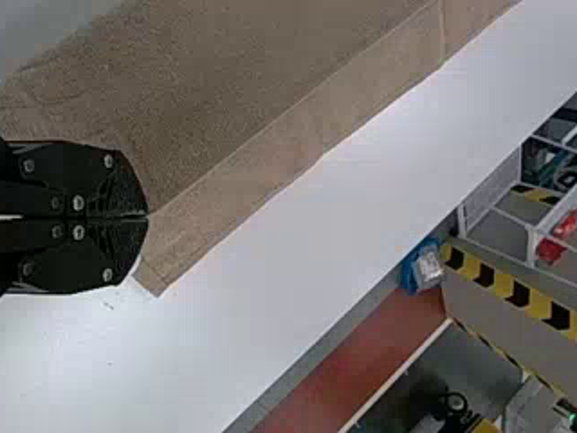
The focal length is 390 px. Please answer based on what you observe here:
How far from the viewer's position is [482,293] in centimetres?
222.0

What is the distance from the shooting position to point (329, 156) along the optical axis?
420 millimetres

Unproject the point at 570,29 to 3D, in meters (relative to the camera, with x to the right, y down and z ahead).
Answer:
(0.426, -0.283, 0.598)

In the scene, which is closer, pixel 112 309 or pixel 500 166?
pixel 112 309

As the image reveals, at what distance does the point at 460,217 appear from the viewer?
7.208ft

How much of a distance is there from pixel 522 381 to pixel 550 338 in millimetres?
4197

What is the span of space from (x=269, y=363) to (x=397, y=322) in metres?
2.183

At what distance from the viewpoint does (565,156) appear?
245.9cm

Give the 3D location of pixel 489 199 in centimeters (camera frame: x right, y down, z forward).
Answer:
(117.2, -10.0, 230.8)

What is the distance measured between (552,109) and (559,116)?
68.93 inches

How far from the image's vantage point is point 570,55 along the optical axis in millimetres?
628

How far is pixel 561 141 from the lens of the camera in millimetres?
2612

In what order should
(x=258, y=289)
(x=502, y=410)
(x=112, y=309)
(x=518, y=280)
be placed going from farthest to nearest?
(x=502, y=410), (x=518, y=280), (x=258, y=289), (x=112, y=309)

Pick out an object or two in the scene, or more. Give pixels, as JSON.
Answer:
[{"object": "towel", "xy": [233, 100]}]

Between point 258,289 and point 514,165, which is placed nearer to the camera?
point 258,289

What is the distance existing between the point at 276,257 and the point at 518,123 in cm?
46.0

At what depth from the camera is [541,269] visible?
200.3 centimetres

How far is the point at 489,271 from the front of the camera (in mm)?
2154
